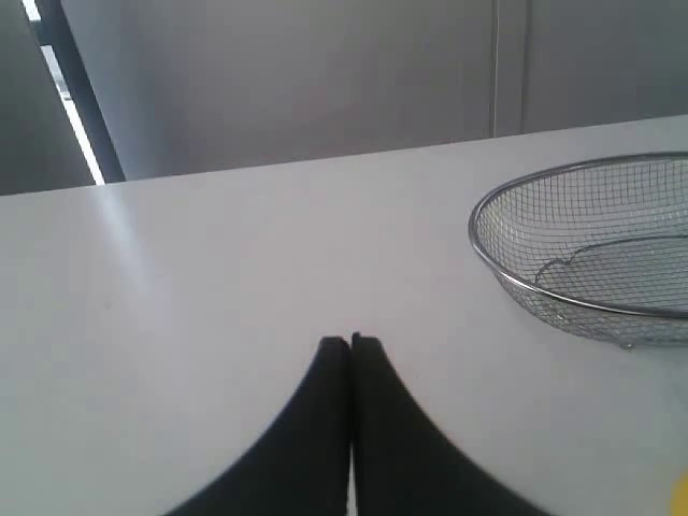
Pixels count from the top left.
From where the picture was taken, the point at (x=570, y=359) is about 36 centimetres away.
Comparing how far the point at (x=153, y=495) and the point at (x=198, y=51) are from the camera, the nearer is the point at (x=153, y=495).
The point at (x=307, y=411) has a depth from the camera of 8 centimetres.
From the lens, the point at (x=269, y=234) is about 58 centimetres away.
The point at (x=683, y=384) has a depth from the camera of 33 centimetres.
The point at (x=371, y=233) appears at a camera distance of 56 centimetres.
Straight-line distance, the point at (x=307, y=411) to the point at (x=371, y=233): 47 centimetres.
